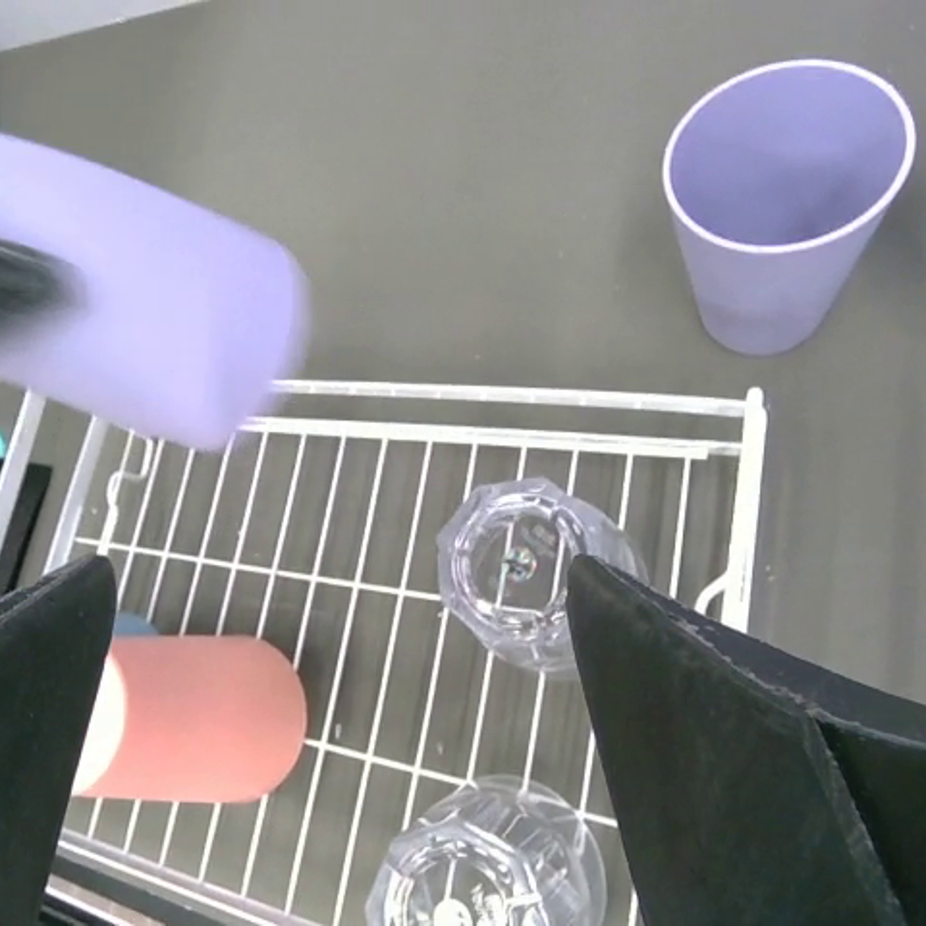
> Horizontal centring check: should the dish rack seen at column 292, row 539 move left or right, with the camera held still?
right
> To bring the lilac cup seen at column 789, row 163 to the dish rack seen at column 292, row 539, should the robot move it toward the left or the right side of the image?
left
> To get the lilac cup to the dish rack seen at column 292, row 539, which way does it have to go in the frame: down or up?
down
